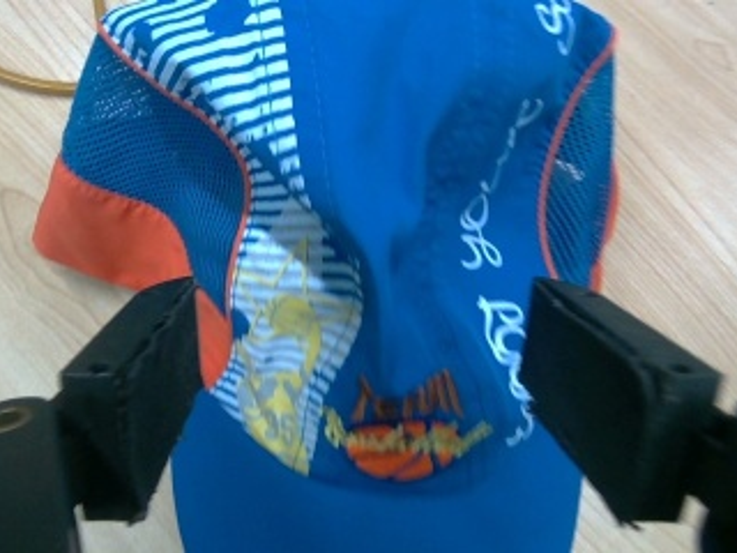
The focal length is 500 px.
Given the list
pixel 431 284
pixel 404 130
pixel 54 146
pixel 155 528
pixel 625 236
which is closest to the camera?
pixel 404 130

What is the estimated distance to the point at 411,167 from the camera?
112 mm

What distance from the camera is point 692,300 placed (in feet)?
0.73

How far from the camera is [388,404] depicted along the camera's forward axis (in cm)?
12.9

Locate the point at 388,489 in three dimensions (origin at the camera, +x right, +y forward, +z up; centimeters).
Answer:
(0.5, 14.7, -6.2)

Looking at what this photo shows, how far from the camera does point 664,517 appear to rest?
0.07 metres

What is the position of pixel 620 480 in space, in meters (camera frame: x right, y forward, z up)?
(0.035, 0.074, -0.029)

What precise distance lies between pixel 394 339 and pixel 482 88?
61mm

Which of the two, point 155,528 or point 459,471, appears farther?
point 155,528

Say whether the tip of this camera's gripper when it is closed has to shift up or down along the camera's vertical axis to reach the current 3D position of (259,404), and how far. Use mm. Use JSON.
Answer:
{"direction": "down", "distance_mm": 32}

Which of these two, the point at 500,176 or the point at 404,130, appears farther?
the point at 500,176

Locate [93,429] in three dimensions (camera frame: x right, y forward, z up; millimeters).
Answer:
(-36, 61, -20)

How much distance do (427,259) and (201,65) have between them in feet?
0.24

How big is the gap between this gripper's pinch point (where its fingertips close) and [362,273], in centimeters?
0.7

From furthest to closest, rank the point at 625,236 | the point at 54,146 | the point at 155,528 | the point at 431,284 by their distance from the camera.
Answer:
the point at 625,236 > the point at 54,146 > the point at 155,528 > the point at 431,284

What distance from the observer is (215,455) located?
0.543ft

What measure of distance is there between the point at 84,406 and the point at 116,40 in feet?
0.33

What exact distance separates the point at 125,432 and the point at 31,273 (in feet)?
0.52

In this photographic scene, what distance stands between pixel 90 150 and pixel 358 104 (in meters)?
0.09

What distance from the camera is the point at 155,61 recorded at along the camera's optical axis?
11.7cm

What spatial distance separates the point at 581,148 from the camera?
145 mm

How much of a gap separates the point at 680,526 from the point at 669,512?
0.16m

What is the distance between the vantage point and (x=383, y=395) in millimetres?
127

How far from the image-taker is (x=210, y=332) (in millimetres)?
150

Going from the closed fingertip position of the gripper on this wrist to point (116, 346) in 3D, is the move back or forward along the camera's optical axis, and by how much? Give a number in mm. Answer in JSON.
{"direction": "back", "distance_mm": 45}

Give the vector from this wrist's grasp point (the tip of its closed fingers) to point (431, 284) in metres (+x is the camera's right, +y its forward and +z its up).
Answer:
(0.018, 0.019, 0.004)
